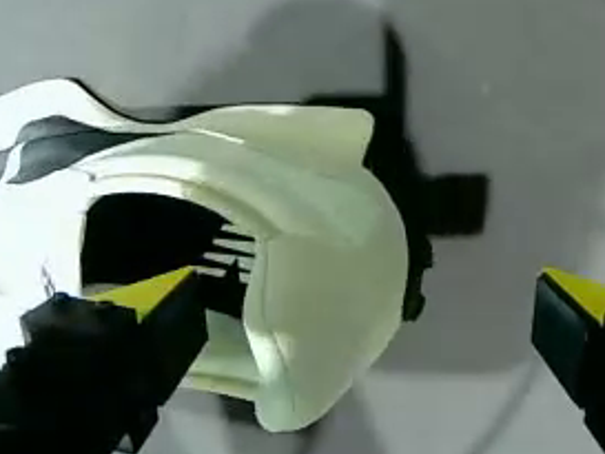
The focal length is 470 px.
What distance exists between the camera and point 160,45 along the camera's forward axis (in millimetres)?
202

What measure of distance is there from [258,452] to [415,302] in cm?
16.3

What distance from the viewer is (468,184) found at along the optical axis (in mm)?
197

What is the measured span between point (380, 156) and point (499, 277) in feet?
0.275

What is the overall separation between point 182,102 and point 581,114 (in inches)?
7.19

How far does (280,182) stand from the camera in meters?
0.130

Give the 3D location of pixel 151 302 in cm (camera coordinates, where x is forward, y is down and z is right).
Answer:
(9.0, 1.6, -3.0)

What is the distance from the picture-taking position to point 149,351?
84 mm

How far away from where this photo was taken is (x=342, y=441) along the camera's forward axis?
0.274 metres

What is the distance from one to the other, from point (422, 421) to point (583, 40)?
0.223 metres

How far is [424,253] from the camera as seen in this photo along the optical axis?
0.704 feet

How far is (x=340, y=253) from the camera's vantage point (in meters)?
0.123

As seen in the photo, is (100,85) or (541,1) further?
(100,85)

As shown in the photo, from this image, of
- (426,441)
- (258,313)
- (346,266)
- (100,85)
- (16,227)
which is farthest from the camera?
(426,441)

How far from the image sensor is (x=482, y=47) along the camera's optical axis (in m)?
0.174

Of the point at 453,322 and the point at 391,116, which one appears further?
the point at 453,322

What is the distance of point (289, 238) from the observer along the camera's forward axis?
0.390ft

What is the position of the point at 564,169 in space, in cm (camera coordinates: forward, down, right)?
(18.6, -2.2, 11.6)

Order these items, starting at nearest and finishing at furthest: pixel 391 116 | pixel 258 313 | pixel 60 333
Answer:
pixel 60 333
pixel 258 313
pixel 391 116

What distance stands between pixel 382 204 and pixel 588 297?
6.8 centimetres

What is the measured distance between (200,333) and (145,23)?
157 millimetres

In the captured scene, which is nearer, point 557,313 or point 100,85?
point 557,313

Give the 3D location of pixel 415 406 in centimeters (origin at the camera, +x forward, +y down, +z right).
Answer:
(25.2, 10.6, 5.9)
